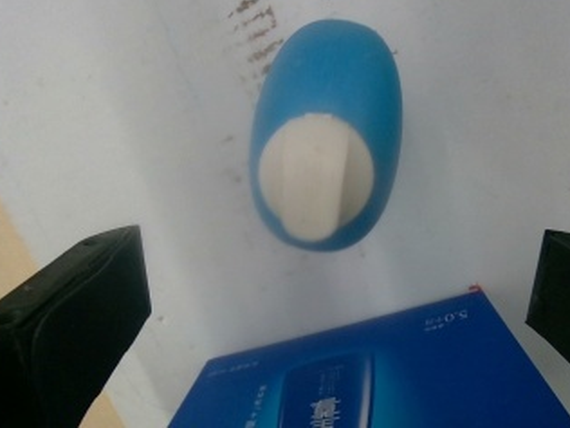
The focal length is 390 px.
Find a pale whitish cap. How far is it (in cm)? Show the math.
Position in the image: (314, 168)
Endpoints: (279, 128), (351, 219)
Apparent size = sqrt((351 - 279)^2 + (219 - 128)^2) = 116 px
True size ≈ 3.3 cm
Distance from the camera = focal length * true size / apparent size = 390 * 3.3 / 116 = 11.1 cm
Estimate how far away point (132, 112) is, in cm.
30.6
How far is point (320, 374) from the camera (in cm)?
27.7
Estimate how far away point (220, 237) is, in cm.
32.5
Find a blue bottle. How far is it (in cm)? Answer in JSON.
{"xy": [325, 143], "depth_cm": 10.7}
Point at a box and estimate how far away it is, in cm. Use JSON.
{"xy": [426, 367], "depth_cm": 24.7}
